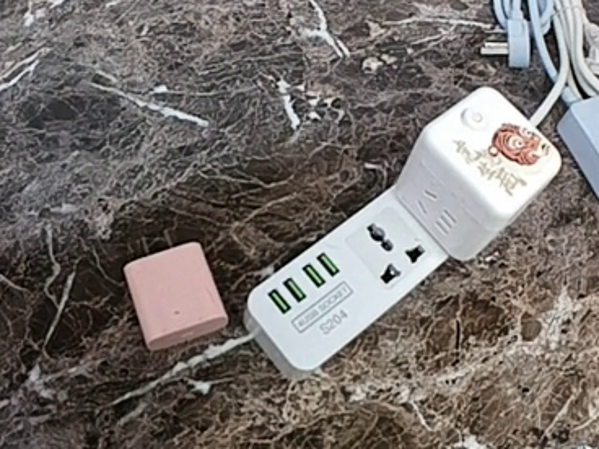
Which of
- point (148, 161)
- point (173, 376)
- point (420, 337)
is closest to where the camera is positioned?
point (173, 376)

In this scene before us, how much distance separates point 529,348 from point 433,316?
0.211 feet

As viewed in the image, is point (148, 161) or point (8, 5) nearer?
point (148, 161)

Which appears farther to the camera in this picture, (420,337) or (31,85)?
(31,85)

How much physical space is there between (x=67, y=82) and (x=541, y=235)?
32.4 cm

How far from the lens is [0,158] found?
0.311m

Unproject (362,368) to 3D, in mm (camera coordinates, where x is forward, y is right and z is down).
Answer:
(289, 34, 76)

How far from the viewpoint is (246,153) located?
1.093 ft

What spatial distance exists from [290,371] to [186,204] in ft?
0.373

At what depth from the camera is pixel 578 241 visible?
0.342 metres

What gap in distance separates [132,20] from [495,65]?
26.8 cm

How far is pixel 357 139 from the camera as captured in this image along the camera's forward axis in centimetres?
34.8

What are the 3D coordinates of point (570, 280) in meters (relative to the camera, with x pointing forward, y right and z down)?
(0.329, 0.174, 0.033)

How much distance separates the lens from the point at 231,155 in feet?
1.087

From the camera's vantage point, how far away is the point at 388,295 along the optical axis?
27.6cm

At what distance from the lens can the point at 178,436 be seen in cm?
26.1

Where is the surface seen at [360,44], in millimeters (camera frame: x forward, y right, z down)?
(382, 45, -127)

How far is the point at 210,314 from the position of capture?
0.264m

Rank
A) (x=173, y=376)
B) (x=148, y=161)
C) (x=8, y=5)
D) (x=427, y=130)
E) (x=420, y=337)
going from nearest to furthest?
(x=427, y=130) → (x=173, y=376) → (x=420, y=337) → (x=148, y=161) → (x=8, y=5)

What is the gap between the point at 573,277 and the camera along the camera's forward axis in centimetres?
33.0

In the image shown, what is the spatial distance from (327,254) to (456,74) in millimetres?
189

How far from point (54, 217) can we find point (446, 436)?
25.2cm

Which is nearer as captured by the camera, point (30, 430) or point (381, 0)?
point (30, 430)
